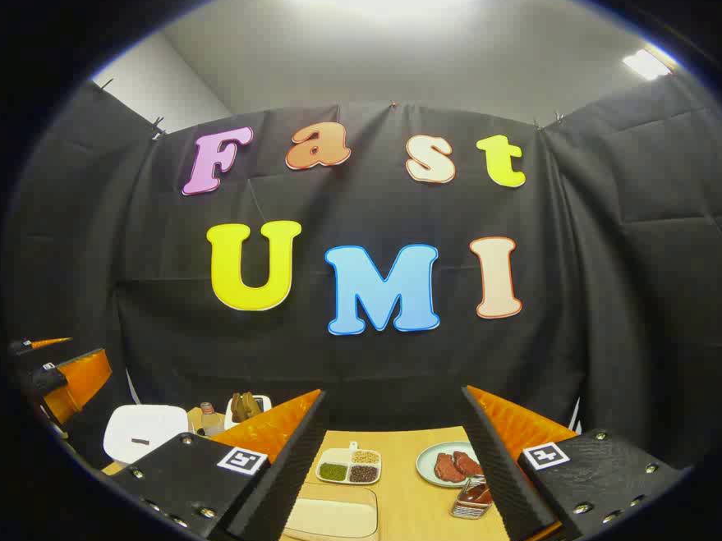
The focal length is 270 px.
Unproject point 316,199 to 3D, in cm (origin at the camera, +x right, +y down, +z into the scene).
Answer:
(-15.1, -26.7, 85.7)

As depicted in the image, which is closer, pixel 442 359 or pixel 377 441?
pixel 377 441

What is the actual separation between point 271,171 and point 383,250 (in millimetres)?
531

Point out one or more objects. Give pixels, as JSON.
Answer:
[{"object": "wooden table", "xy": [413, 508]}, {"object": "rice cooker", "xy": [142, 431]}, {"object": "metal wire holder", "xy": [475, 497]}]

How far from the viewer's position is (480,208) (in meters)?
0.891

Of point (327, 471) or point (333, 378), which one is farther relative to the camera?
point (333, 378)

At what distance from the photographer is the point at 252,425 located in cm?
9.3

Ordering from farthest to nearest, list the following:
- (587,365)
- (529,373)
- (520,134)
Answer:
1. (520,134)
2. (529,373)
3. (587,365)

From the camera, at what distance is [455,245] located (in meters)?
0.861

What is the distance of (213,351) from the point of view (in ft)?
2.567

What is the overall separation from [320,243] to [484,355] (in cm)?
69.2

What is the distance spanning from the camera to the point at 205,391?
30.11 inches

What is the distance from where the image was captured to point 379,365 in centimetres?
79.6

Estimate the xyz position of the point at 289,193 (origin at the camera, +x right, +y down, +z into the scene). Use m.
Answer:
(-0.249, -0.299, 0.861)

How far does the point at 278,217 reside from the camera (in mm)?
848

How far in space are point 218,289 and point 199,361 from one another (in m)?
0.313

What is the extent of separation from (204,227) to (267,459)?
38.68 inches

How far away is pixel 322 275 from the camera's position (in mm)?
825
